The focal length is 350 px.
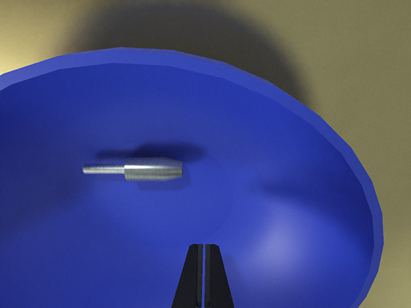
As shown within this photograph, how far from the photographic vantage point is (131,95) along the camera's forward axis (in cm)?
12.6

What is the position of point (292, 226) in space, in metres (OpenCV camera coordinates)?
(0.038, 0.032, 0.154)

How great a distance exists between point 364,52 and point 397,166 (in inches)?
2.23

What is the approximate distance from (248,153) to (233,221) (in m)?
0.040

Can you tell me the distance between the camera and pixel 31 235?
0.514ft

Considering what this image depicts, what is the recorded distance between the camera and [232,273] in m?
0.176

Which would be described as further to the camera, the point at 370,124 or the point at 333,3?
the point at 370,124

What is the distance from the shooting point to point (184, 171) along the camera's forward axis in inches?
5.98

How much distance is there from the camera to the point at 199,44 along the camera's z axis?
0.127 metres

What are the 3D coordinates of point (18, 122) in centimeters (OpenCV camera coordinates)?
(-6.4, -1.1, 12.0)

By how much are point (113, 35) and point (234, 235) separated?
0.105 meters

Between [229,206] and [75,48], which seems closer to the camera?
[75,48]

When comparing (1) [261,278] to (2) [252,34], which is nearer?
(2) [252,34]

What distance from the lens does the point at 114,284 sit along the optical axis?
0.179 meters

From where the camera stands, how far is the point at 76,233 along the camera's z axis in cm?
16.8

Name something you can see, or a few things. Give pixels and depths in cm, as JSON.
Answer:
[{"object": "bowl", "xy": [227, 195], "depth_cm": 15.9}, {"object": "plug", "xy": [141, 168], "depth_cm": 14.0}]

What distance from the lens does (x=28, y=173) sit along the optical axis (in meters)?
0.142
